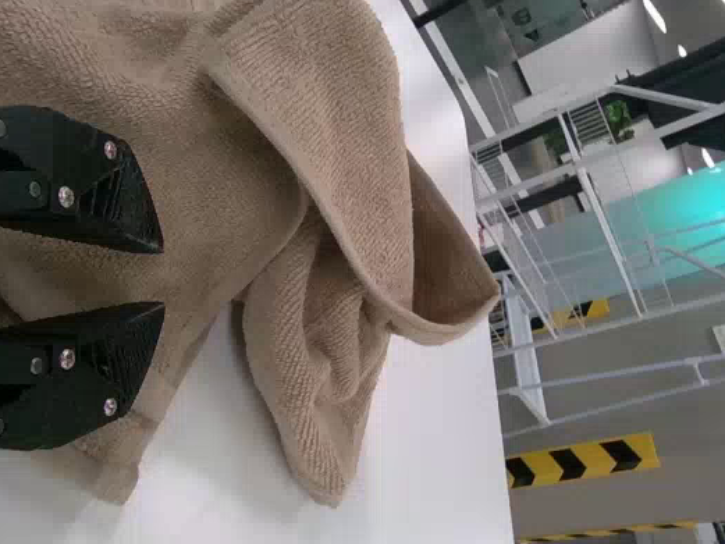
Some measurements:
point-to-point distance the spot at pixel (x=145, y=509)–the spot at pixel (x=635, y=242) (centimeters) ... 248
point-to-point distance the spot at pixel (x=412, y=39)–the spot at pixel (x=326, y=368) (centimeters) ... 67
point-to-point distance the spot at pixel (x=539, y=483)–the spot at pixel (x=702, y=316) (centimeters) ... 88
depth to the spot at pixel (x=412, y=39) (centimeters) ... 79
